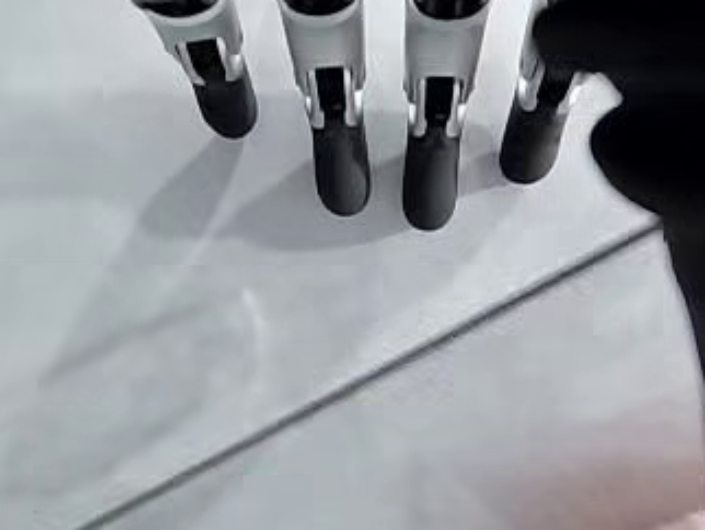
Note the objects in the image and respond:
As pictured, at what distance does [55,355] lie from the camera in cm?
30.2

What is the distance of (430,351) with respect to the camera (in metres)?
0.270

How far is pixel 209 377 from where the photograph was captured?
0.296 metres

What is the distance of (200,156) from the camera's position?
0.240 m

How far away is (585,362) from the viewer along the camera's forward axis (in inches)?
10.25

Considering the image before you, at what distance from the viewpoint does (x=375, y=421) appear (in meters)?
0.295

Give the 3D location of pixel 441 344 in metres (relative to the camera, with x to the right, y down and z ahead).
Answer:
(0.035, 0.032, 0.267)

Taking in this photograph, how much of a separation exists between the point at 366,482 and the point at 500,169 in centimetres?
16.8

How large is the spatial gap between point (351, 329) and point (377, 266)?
32 millimetres

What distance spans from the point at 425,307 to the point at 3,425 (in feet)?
0.697

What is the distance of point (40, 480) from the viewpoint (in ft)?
1.153

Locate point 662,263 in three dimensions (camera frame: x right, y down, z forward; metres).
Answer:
(0.108, 0.000, 0.233)

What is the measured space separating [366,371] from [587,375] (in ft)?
0.289

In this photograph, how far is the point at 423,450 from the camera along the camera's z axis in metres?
0.299

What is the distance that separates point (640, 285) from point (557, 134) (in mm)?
78

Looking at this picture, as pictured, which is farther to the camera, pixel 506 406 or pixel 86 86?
pixel 506 406

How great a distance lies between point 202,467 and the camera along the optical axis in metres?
0.331

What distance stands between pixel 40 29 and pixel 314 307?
130mm

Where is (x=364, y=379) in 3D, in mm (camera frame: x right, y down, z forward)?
(5, 48, 284)
